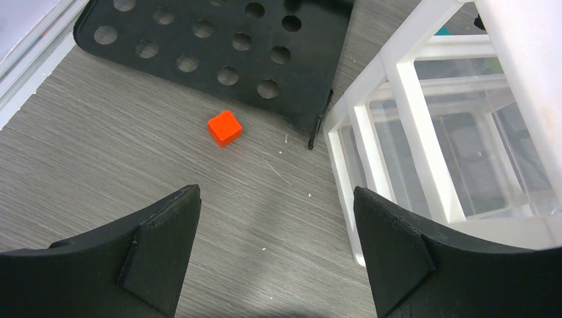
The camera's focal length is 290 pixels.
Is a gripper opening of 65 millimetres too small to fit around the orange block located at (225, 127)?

No.

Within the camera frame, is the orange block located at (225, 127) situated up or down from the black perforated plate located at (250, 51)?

Down.

